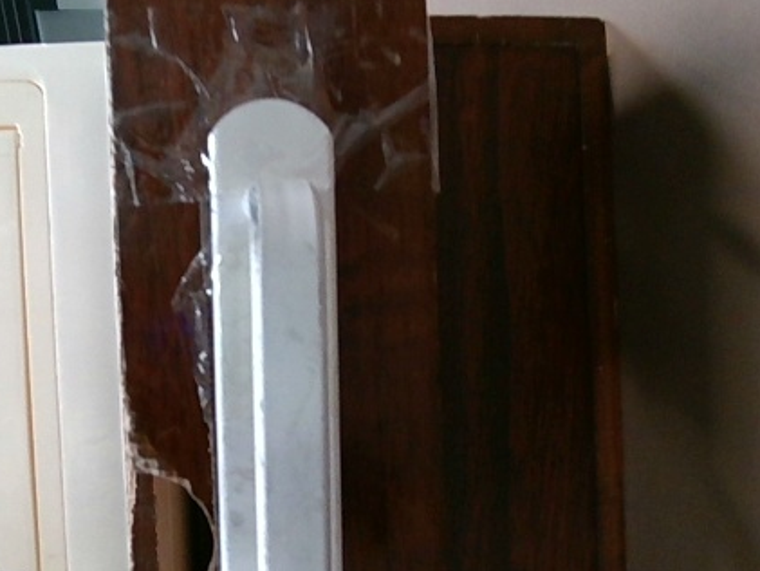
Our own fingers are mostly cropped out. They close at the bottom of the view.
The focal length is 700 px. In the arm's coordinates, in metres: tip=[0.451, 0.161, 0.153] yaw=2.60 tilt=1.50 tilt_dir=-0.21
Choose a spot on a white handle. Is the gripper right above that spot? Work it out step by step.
White handle: at (273, 208)
Spot straight below the gripper: (366, 543)
Gap right in the image ≈ -0.008 m
Gap up in the image ≈ 0.080 m
Image right, in the arm's axes = (cos(yaw), sin(yaw)) = (cos(2.60), sin(2.60)) = (-0.857, 0.516)
Image up, in the arm's axes = (-sin(yaw), cos(yaw)) = (-0.516, -0.857)
Move = gap right × image right + gap up × image up = -0.008 × (-0.857, 0.516) + 0.080 × (-0.516, -0.857) = (-0.034, -0.073) m
Target = tip + move = (0.451, 0.161) + (-0.034, -0.073) = (0.417, 0.088) m
Length of the move = √((-0.034)² + (-0.073)²) = 0.081 m
Lined up (within 0.02 m)? 0.081 ≥ 0.02, so no
